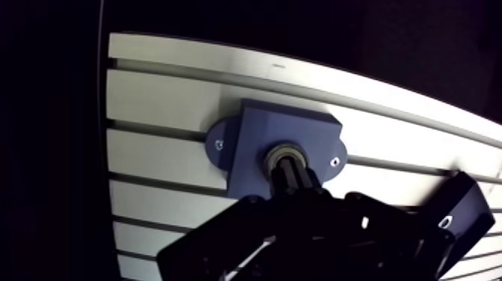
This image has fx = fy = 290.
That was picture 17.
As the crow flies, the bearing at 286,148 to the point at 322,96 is 0.058 m.
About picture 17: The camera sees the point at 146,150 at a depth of 0.231 m.
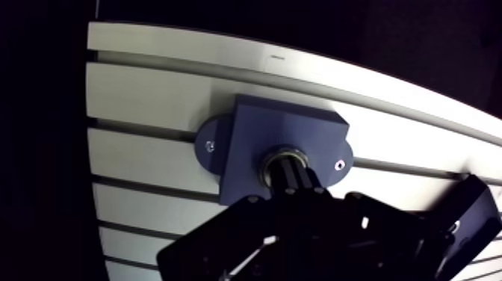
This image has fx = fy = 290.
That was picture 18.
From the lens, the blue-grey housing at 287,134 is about 0.179 m away.
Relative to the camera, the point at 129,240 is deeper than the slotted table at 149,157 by 0.037 m.
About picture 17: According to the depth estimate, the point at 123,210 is 0.255 m from the camera.
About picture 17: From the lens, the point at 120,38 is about 0.191 m away.
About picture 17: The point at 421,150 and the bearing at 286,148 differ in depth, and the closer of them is the bearing at 286,148.
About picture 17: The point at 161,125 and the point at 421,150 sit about 0.246 m from each other.
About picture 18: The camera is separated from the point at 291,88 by 0.196 m.
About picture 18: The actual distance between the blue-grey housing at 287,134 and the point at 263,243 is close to 0.073 m.
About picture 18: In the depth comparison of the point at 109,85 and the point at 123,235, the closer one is the point at 109,85.
